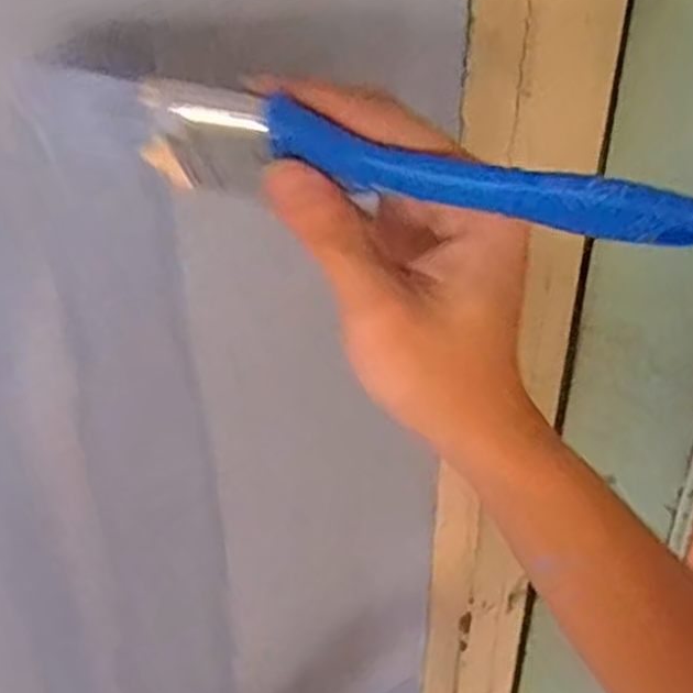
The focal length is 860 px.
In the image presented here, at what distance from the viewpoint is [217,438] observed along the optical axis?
1.419ft

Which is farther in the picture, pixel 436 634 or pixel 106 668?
pixel 436 634

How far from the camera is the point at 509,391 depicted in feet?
0.924

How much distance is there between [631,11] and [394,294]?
29.0 centimetres

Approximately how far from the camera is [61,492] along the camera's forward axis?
38.0cm

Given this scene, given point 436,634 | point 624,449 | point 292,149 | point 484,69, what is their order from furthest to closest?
point 436,634, point 624,449, point 484,69, point 292,149

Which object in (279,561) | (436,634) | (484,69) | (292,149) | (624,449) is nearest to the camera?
(292,149)

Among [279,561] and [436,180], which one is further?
[279,561]

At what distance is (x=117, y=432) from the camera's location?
388 mm

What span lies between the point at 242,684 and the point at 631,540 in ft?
1.036

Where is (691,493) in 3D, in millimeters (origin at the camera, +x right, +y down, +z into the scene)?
(226, 96, 561)

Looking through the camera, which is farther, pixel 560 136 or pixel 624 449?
pixel 624 449

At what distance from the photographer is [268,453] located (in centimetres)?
45.5

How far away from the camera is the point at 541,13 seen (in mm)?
403

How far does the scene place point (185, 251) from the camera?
0.363 metres

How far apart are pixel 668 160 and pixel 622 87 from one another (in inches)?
1.88

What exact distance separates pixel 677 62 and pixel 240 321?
0.264m

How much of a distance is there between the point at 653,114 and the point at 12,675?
0.431m

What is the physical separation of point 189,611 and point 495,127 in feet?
1.021

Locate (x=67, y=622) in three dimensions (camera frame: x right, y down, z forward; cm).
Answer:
(-13.4, 13.2, 41.9)

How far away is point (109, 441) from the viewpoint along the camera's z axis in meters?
0.387

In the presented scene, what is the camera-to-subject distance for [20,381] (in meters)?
0.339

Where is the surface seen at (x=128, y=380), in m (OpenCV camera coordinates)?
(-0.095, 0.015, 0.376)
